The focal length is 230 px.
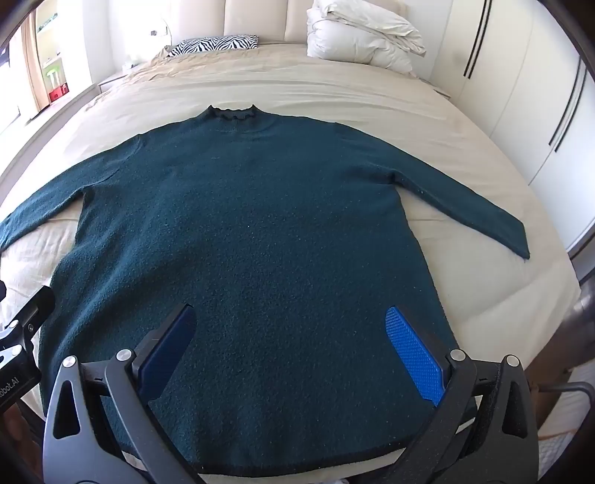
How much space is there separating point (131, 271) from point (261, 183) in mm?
186

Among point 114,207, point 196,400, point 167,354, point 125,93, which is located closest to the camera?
point 167,354

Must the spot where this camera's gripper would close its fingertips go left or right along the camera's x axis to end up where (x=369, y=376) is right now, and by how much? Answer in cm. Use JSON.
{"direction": "right", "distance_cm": 6.6}

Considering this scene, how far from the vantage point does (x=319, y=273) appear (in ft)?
0.713

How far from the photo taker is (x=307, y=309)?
7.70 inches

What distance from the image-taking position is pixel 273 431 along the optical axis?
130 mm

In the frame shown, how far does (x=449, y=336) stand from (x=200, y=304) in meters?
0.250

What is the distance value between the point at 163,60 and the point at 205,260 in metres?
1.449

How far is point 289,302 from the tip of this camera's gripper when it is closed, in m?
0.071

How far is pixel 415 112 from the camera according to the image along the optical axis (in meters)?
0.543

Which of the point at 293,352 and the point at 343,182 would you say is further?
the point at 343,182

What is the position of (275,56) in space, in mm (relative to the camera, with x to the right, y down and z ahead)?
(-76, -883, 855)

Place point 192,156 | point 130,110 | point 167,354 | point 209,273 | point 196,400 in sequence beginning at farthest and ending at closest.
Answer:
point 130,110
point 192,156
point 209,273
point 196,400
point 167,354

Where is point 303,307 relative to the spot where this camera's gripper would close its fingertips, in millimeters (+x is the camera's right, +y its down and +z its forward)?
(10, 23, 67)

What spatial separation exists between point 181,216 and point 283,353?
0.182 metres

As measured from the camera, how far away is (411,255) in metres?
0.240

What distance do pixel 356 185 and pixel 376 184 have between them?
3.2cm

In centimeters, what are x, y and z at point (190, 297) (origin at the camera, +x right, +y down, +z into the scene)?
(-9.0, 5.2, 18.8)

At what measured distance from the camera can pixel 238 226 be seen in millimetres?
240

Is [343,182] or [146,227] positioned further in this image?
[343,182]

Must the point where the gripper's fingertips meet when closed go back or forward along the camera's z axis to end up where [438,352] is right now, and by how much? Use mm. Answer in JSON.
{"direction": "back", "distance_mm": 63}

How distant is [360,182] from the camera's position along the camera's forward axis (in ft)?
0.980

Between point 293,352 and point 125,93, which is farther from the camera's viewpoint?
point 125,93

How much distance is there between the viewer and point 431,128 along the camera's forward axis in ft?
1.600

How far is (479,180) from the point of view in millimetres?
379

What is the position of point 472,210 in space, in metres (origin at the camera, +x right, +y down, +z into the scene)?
(0.307, -0.049, 0.298)

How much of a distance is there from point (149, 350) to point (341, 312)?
16.5 centimetres
